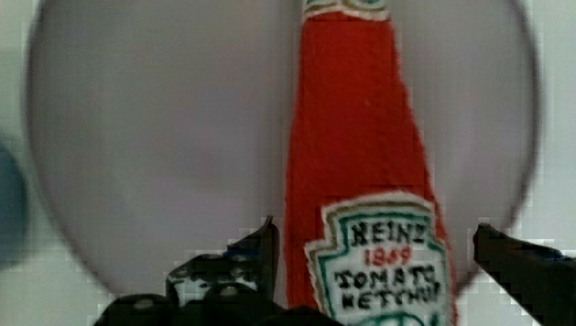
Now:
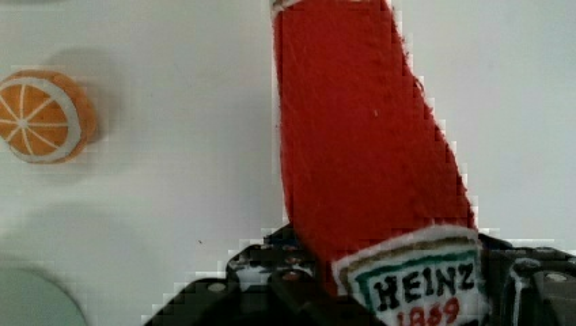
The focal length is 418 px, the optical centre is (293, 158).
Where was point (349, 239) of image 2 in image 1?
moved
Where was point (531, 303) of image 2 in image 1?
on the gripper
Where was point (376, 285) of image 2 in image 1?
moved
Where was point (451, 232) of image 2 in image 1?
moved
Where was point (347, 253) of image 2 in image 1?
moved
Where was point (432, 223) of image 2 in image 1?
moved
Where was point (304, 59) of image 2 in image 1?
moved
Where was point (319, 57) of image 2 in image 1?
moved
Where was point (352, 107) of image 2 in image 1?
moved
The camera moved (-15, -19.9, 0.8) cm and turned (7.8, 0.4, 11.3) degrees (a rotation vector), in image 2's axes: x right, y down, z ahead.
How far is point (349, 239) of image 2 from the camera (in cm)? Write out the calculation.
In image 1: it moved, so can't triangulate
Depth ≈ 12.8 cm
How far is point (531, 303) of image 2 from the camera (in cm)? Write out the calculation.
In image 1: it moves with the camera, so can't triangulate
Depth ≈ 10.9 cm
